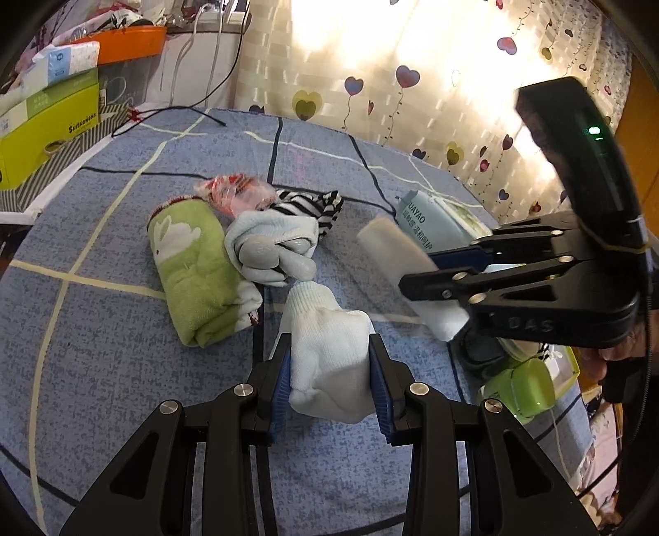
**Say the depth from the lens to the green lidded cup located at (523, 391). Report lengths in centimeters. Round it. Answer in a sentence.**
From where the picture was taken, the green lidded cup located at (523, 391) is about 13 cm away.

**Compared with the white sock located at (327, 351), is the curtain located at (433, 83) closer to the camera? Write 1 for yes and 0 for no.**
0

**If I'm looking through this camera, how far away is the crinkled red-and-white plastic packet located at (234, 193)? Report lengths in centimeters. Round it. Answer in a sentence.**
The depth of the crinkled red-and-white plastic packet located at (234, 193) is 18 cm.

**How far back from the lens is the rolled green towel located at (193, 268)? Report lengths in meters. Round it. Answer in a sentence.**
The camera is separated from the rolled green towel located at (193, 268) by 0.14 m.

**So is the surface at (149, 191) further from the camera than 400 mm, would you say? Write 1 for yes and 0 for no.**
0

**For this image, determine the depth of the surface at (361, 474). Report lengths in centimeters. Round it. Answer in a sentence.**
In camera coordinates, the surface at (361, 474) has a depth of 12 cm.

